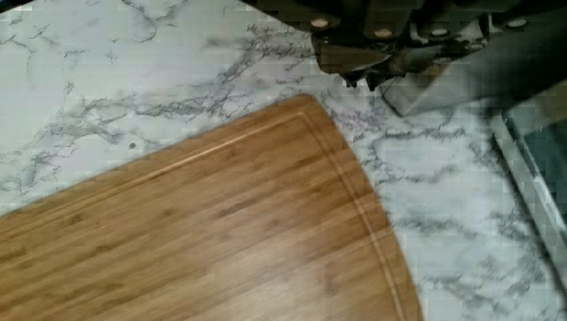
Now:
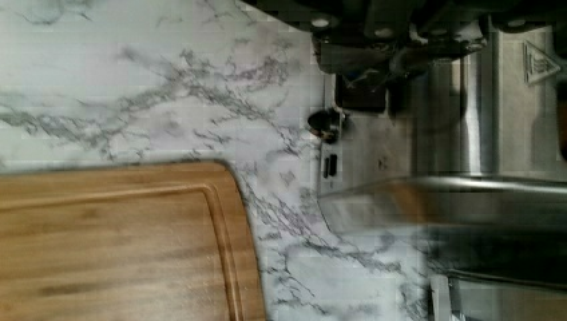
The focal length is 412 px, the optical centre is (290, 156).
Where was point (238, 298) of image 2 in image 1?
[350, 183]
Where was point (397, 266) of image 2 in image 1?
[462, 131]
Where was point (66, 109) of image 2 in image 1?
[185, 93]
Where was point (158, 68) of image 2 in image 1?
[236, 45]
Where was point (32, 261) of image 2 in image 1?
[205, 197]
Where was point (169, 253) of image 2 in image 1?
[292, 166]
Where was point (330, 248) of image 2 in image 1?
[405, 133]
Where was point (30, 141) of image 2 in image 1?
[170, 123]
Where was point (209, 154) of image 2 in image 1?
[292, 93]
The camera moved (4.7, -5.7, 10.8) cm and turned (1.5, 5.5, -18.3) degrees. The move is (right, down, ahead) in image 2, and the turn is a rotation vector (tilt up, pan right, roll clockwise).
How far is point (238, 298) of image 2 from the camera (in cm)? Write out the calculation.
Match in image 1: (350, 183)
Lens distortion: small
With the camera's turn undone = (350, 183) rotated by (-1.5, -5.5, 18.3) degrees = (298, 205)
Parallax in y = 205 − 298 = -93 px
Pixels from centre = 205 − 156 = 49 px
Depth = (focal length × move down − pixels from centre × move ahead) ÷ parallax = (412 × (-5.7) − 49 × 10.8) ÷ (-93) = (-2348.4 − 529.2) ÷ (-93) = -2877.6 ÷ (-93) = 30.9 cm
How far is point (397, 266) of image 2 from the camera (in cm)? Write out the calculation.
Match in image 1: (462, 131)
Lens distortion: small
With the camera's turn undone = (462, 131) rotated by (-1.5, -5.5, 18.3) degrees = (415, 190)
Parallax in y = 190 − 266 = -76 px
Pixels from centre = 190 − 156 = 34 px
Depth = (focal length × move down − pixels from centre × move ahead) ÷ parallax = (412 × (-5.7) − 34 × 10.8) ÷ (-76) = (-2348.4 − 367.2) ÷ (-76) = -2715.6 ÷ (-76) = 35.7 cm
